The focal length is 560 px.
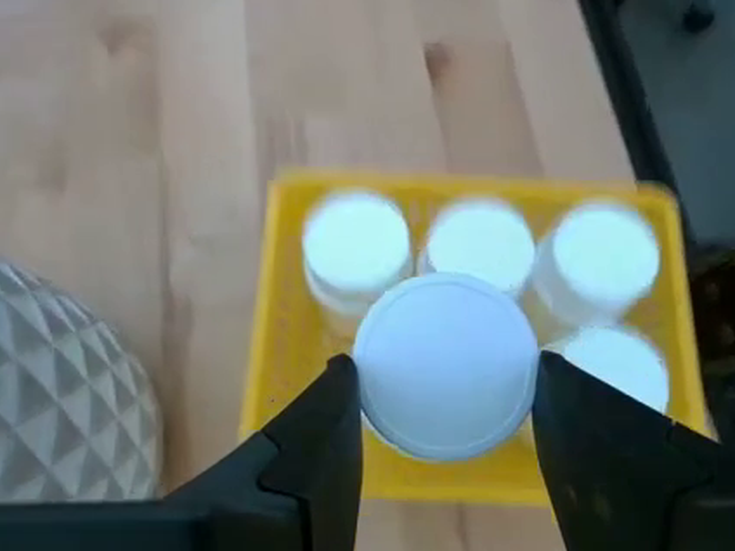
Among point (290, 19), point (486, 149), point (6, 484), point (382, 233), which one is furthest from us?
point (290, 19)

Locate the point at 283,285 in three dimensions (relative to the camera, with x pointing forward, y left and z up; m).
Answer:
(0.207, 0.031, -0.003)

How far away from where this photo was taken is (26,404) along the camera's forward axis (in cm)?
13.9

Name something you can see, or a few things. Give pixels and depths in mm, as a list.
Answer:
- white pill bottle [446,366]: 107 mm

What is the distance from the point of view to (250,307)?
259mm

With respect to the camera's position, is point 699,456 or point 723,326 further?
point 723,326

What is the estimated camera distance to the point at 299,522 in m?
0.059

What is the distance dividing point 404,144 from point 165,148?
0.400 feet

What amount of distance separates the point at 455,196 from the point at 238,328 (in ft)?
0.376

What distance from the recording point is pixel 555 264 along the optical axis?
186 millimetres

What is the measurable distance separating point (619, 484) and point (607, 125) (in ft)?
0.855

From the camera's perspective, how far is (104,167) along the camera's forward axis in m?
0.286

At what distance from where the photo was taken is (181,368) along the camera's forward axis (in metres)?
0.250

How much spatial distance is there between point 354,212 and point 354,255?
1.6cm

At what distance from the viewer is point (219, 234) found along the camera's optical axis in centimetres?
27.2

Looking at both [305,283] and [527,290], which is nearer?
[527,290]

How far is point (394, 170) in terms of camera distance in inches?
11.08

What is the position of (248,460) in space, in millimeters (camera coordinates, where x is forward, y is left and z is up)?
(67, 14, -22)
